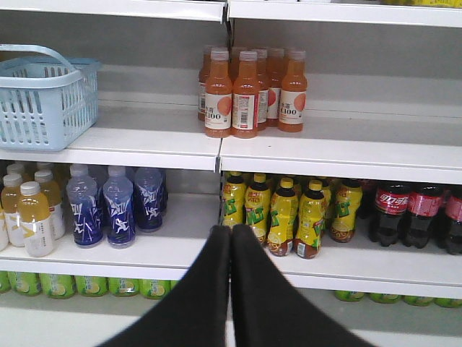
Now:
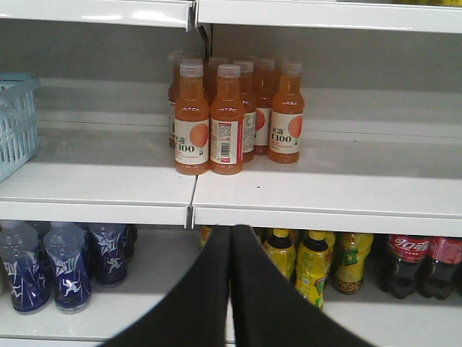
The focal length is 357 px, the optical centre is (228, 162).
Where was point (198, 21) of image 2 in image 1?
[229, 16]
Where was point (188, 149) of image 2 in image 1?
[215, 116]
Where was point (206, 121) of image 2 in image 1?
[230, 95]
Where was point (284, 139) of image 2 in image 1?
[291, 112]
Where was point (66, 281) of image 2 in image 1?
[118, 221]
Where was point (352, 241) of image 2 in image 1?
[345, 196]
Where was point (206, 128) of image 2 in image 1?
[230, 100]
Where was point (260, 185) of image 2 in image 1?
[271, 145]
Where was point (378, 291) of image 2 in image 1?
[368, 241]
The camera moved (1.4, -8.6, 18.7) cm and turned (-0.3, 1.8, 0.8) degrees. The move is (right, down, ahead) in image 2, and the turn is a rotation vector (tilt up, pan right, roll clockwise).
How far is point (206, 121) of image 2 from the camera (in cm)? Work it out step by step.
Same point in image 1: (230, 95)
Lens distortion: small
Without the rotation = (230, 95) rotated by (0.3, -1.8, -0.8) degrees = (218, 93)
Shift in y = 93 - 121 = -28 px
Pixels from centre = 93 - 162 = -69 px
Depth = (focal length · move down - pixels from centre · move ahead) / shift = (357 · (-8.6) - (-69) · 18.7) / (-28) = (-3070.2 - (-1290.3)) / (-28) = -1779.9 / (-28) = 63.6 cm
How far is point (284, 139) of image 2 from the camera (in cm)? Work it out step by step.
Same point in image 1: (291, 112)
Lens distortion: small
Without the rotation = (291, 112) rotated by (0.3, -1.8, -0.8) degrees = (279, 110)
Shift in y = 110 - 139 = -29 px
Pixels from centre = 110 - 162 = -52 px
Depth = (focal length · move down - pixels from centre · move ahead) / shift = (357 · (-8.6) - (-52) · 18.7) / (-29) = (-3070.2 - (-972.4)) / (-29) = -2097.8 / (-29) = 72.3 cm
